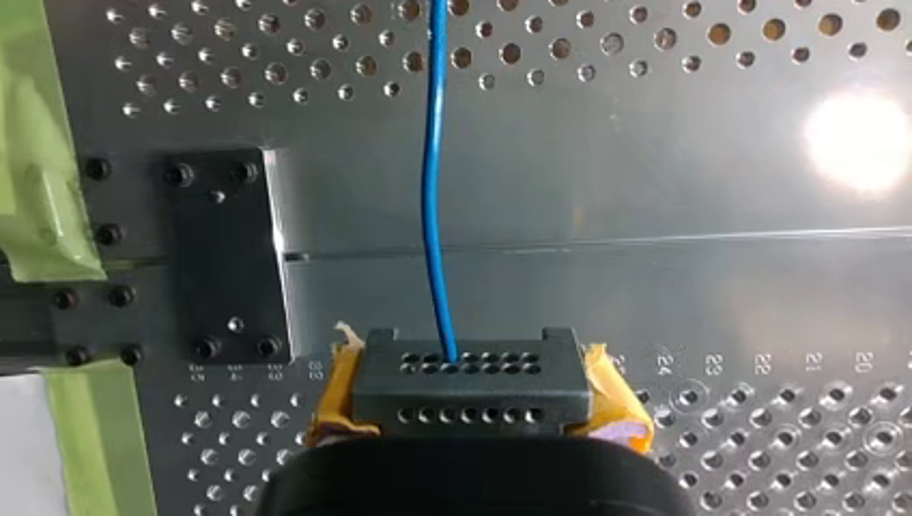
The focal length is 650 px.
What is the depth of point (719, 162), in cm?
26.0
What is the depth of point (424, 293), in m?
0.290
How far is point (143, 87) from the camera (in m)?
0.288
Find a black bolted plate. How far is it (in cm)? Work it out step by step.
Location: (226, 259)
Endpoints: (207, 150), (237, 363)
Size in pixels = √((237 - 207)² + (363 - 150)²) = 215 px
Physical size ≈ 9.8 cm
Distance from the camera = focal length · physical size / size in pixels = 650 · 9.8 / 215 = 29.6 cm
